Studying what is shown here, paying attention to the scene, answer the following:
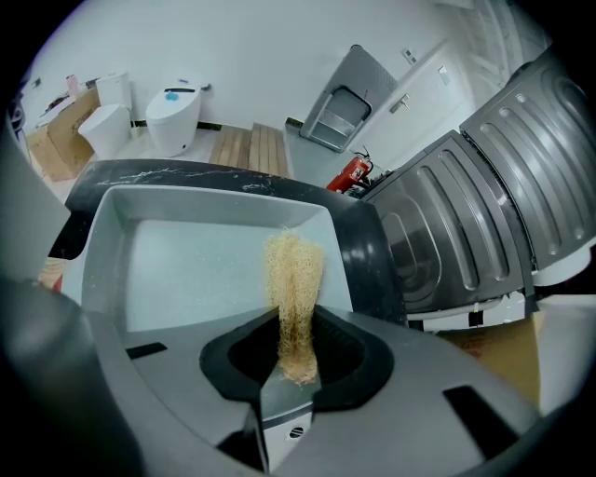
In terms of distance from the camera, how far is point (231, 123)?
4.142 feet

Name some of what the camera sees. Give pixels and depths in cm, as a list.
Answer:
- loofah (293, 265): 10.4 cm

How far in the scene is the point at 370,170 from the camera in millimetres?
841

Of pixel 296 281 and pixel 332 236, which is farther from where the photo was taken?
pixel 332 236

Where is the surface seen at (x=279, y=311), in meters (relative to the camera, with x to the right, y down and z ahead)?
(-0.014, 0.053, 0.092)

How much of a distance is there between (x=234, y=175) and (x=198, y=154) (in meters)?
1.476

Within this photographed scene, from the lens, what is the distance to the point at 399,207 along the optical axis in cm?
45.3

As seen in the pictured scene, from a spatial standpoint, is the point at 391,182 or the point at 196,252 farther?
the point at 391,182

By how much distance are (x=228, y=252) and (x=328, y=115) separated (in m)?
1.713

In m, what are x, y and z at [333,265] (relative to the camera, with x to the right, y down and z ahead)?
(0.031, 0.026, 0.126)

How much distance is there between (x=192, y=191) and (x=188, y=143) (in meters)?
1.619

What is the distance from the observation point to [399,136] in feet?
5.266

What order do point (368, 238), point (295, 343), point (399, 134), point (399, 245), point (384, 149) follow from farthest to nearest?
point (384, 149) > point (399, 134) > point (399, 245) > point (368, 238) > point (295, 343)

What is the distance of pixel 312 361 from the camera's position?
8.6 centimetres

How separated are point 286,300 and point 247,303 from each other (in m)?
0.038

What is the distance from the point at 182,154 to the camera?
3.273ft

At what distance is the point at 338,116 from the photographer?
1.213 m

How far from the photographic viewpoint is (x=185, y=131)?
878 millimetres
